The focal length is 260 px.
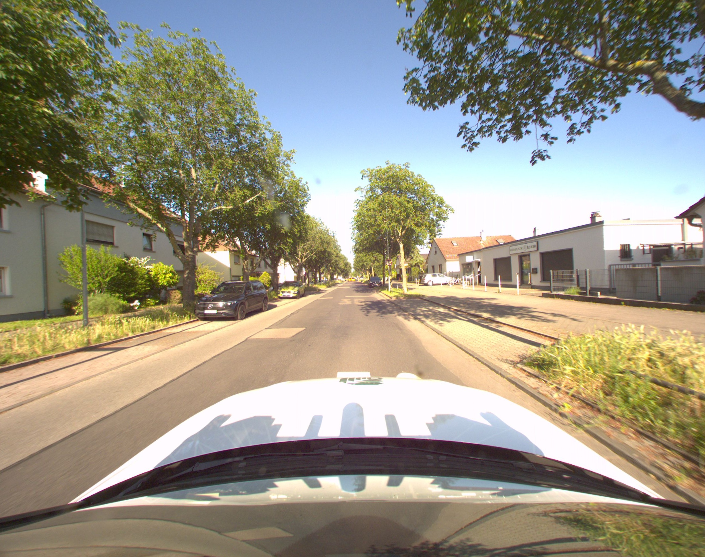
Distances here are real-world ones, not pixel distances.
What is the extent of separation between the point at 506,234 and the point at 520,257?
2212cm

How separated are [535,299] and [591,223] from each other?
5.27 m

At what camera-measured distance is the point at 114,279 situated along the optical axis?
1569cm

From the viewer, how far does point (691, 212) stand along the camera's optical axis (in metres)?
9.47

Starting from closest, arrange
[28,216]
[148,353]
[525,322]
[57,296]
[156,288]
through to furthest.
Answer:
[148,353] → [525,322] → [28,216] → [57,296] → [156,288]

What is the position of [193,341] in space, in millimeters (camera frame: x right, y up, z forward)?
(-4588, -1775, 7391)

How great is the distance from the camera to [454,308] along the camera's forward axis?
37.5 ft

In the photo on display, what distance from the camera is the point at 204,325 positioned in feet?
33.1

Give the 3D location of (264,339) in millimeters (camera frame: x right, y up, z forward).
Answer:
(-2422, -1611, 6858)

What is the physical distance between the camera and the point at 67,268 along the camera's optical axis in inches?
535

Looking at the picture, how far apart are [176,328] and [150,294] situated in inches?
448

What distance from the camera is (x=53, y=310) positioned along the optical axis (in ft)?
45.2

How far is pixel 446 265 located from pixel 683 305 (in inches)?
1071

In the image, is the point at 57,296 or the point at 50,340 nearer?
the point at 50,340

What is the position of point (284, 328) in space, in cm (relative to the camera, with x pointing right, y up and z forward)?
(-233, -162, 847)

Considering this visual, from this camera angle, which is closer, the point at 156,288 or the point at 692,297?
the point at 692,297

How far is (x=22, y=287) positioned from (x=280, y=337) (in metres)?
14.9

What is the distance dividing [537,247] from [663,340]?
15835mm

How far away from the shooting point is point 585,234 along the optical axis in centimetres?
1386

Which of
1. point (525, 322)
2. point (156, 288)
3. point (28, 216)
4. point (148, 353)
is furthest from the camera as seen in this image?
point (156, 288)

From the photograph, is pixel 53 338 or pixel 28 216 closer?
pixel 53 338

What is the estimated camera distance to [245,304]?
11765mm

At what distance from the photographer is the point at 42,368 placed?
5292 mm
